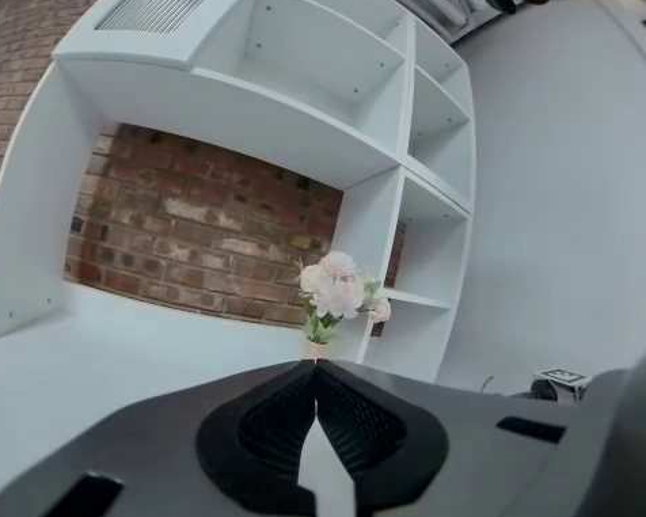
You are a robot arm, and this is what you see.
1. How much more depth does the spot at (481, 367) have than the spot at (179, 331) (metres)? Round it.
0.15
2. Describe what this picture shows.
A gripper's dark fingers point toward a white shelving unit that holds a small bunch of pale pink flowers, with a brick wall behind it.
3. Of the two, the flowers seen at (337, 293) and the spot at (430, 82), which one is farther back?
spot at (430, 82)
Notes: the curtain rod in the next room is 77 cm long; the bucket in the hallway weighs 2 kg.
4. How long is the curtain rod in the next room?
77 cm
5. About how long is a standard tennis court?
A standard tennis court is about 23.8 metres long.
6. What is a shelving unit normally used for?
It is used for storing and displaying things.
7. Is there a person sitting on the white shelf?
No, nobody is sitting on the shelf.
